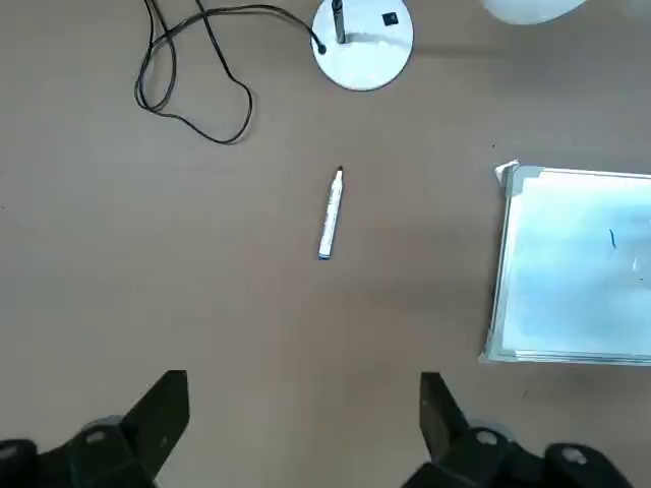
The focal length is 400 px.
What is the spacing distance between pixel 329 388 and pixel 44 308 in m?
0.449

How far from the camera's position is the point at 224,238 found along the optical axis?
580 mm

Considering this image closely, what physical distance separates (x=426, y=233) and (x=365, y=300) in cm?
13.5

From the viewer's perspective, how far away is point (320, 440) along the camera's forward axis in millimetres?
628

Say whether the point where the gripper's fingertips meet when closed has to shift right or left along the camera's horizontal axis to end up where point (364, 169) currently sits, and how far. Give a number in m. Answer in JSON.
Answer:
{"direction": "right", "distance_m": 0.062}

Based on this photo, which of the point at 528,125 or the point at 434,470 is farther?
the point at 528,125

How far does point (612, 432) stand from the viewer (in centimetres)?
63.8

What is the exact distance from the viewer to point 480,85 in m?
0.555

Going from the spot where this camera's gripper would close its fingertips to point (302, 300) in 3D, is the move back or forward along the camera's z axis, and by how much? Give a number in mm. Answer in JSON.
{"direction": "forward", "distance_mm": 439}

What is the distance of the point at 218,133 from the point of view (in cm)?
55.9

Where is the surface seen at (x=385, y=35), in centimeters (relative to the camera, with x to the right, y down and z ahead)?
(7.8, -29.2, 53.3)

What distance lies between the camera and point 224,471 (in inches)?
24.89

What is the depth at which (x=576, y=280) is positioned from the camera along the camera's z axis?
593 mm

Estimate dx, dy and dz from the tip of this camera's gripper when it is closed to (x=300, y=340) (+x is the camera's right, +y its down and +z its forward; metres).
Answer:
(-0.032, 0.088, 0.448)

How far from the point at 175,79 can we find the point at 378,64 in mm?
284

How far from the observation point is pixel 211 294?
1.941 feet

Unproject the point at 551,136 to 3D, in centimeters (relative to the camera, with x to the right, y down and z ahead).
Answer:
(32.5, -16.4, 56.7)

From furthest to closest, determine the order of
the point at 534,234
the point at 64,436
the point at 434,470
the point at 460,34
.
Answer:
the point at 64,436
the point at 534,234
the point at 460,34
the point at 434,470

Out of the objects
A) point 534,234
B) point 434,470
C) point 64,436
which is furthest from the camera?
point 64,436

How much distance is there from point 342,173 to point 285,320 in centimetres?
23.6

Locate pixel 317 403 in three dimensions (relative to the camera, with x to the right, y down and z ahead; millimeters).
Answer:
(-15, 241, 619)

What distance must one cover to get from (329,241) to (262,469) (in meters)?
0.386

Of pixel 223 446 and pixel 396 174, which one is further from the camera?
pixel 223 446

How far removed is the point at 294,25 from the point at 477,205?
1.193 ft

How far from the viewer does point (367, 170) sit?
1.871ft

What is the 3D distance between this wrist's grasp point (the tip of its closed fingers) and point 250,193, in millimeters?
448
